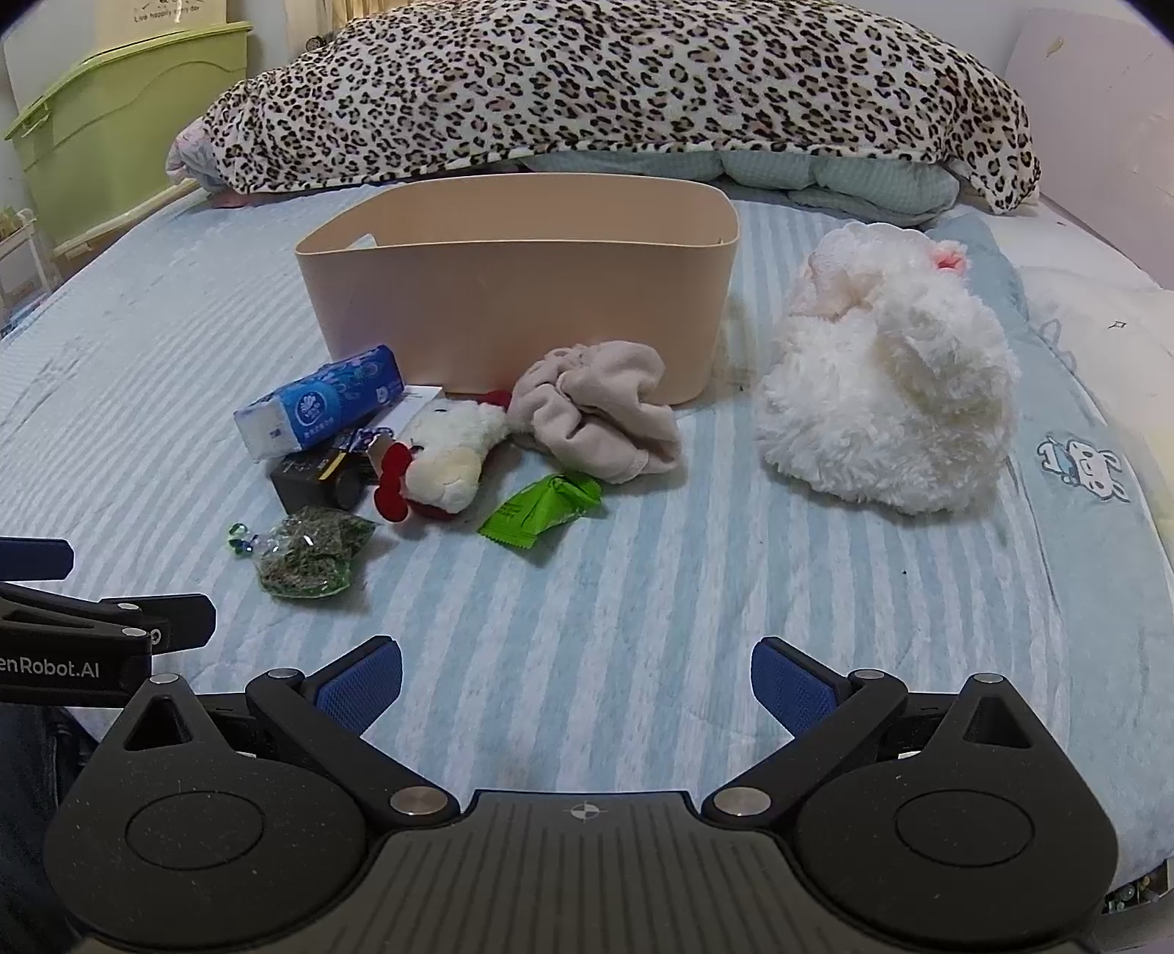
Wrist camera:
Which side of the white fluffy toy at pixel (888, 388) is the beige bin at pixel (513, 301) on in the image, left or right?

Left

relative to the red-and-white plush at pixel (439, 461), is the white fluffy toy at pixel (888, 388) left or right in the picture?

Right

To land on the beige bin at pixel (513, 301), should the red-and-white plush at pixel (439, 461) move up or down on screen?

Up

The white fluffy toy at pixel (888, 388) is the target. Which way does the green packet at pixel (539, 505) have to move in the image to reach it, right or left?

Right

